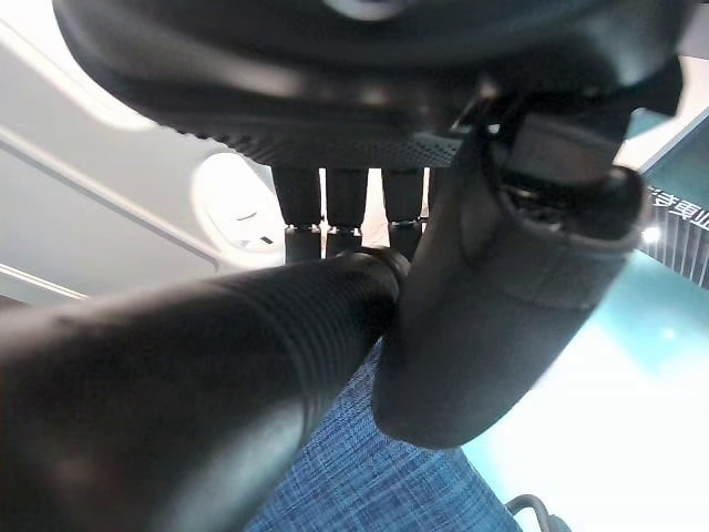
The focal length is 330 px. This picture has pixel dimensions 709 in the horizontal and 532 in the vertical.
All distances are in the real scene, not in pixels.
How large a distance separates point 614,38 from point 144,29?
0.061 metres

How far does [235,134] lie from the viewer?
6.2 cm

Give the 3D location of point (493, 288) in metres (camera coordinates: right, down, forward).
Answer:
(0.019, 0.002, 0.052)

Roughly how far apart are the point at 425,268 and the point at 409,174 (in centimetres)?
6.7

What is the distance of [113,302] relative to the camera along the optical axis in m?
0.049

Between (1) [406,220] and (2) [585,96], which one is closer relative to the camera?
(2) [585,96]

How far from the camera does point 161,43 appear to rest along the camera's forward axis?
0.045 meters

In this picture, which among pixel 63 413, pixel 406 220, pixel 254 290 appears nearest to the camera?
pixel 63 413

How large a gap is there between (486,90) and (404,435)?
0.073 m

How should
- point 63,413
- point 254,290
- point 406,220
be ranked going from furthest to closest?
point 406,220, point 254,290, point 63,413

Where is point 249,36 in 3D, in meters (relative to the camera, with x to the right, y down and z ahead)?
(-0.016, -0.032, 0.044)

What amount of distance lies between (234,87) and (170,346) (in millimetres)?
39

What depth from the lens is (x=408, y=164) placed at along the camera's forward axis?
87 millimetres

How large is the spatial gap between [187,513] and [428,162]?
0.267 feet

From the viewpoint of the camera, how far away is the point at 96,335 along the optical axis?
0.137 feet

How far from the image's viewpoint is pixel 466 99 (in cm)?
5.0

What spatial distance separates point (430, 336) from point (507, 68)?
0.044m

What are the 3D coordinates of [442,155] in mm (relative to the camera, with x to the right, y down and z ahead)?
(17, -28, 77)

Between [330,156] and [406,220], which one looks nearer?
[330,156]

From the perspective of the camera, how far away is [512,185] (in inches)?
1.94

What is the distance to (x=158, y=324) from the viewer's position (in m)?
0.046

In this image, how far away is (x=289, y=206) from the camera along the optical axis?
127 mm
